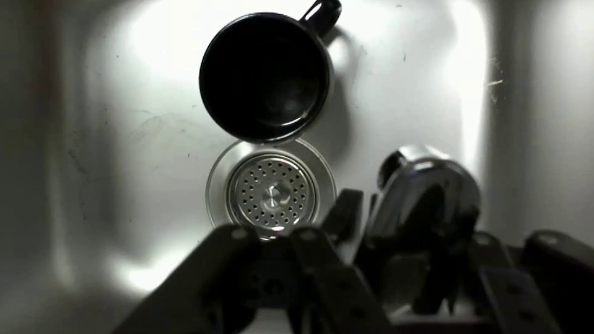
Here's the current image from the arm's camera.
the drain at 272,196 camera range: 43.3 cm
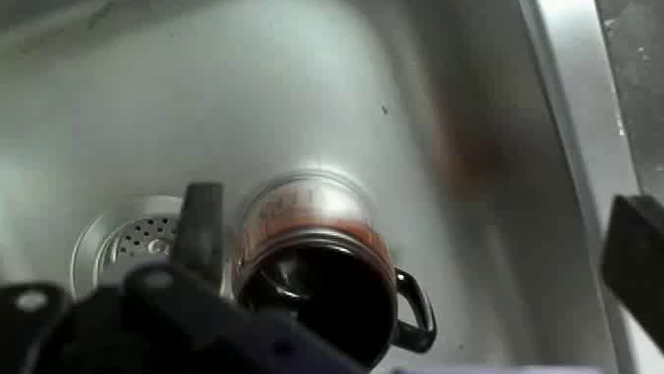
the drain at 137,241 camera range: 49.3 cm
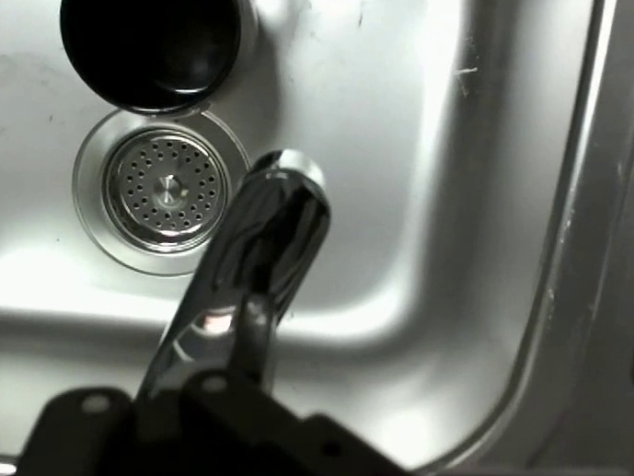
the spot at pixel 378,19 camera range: 44.2 cm
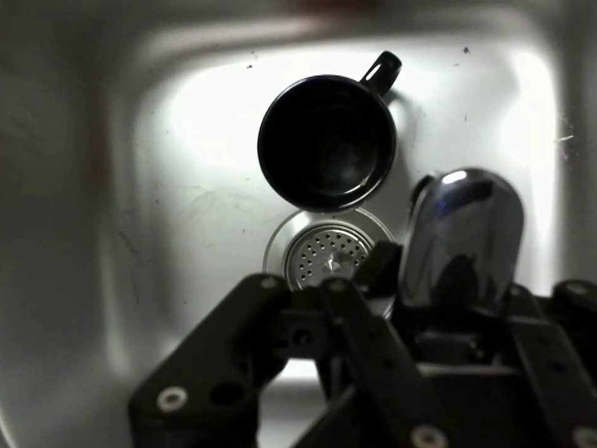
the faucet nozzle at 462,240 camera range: 12.3 cm
